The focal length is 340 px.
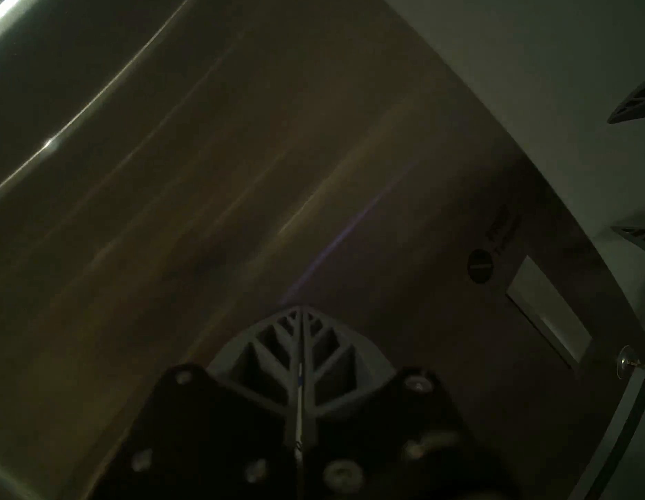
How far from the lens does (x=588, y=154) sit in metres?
0.25

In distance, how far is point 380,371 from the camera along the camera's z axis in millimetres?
89

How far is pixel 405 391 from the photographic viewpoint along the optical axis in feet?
0.26

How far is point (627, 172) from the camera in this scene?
10.19 inches

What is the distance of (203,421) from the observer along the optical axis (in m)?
0.07

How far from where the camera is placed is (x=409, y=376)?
8.3cm

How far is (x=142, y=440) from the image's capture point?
0.06 metres

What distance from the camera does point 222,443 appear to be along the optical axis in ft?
0.21
